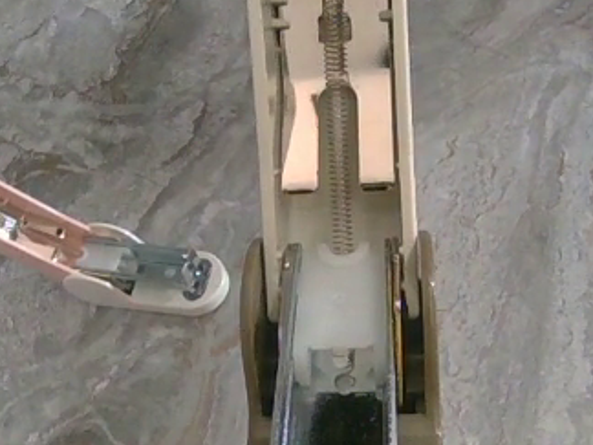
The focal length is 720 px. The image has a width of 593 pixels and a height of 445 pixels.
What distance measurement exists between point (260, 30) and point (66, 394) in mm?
234

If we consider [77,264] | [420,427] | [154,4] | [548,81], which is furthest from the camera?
[154,4]

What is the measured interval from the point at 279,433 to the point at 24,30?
1.309ft

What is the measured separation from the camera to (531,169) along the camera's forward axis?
302 mm

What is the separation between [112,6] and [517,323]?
0.951 ft

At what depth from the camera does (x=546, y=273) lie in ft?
0.901

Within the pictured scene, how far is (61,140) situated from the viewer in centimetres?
37.3

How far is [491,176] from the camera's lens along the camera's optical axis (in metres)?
0.304

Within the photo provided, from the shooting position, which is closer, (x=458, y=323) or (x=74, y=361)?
(x=458, y=323)

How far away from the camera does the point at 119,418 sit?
28.3 cm

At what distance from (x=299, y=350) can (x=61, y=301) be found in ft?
0.819

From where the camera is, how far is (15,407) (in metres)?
0.296

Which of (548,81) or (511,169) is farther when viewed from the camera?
(548,81)

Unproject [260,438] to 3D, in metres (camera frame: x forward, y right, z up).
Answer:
(0.089, -0.004, -0.027)

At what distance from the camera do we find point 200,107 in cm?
36.4

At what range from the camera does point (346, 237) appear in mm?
102

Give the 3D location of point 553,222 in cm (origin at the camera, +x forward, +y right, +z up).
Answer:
(28.6, 10.4, 0.0)

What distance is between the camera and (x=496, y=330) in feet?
0.876

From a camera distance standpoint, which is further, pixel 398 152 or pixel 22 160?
pixel 22 160

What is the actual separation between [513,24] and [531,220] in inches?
4.35

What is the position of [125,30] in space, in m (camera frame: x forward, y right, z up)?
(0.407, -0.093, 0.104)

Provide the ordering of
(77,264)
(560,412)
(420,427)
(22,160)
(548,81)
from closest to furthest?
(420,427) → (560,412) → (77,264) → (548,81) → (22,160)

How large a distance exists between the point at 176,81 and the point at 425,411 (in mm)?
309
